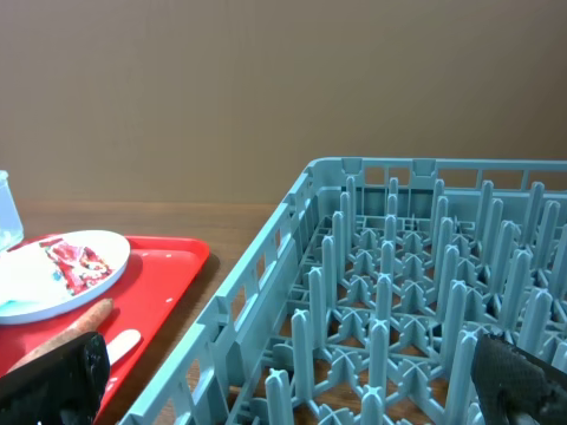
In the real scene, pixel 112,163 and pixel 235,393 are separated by 53.2 cm, point to point.
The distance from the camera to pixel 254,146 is 62.9 cm.
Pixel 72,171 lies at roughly 72.0 cm from the camera.
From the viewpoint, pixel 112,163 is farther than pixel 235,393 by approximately 39.7 cm.
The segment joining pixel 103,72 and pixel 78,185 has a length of 22.9 cm.
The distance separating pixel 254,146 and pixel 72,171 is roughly 36.0 cm.
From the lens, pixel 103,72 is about 62.5 cm away.
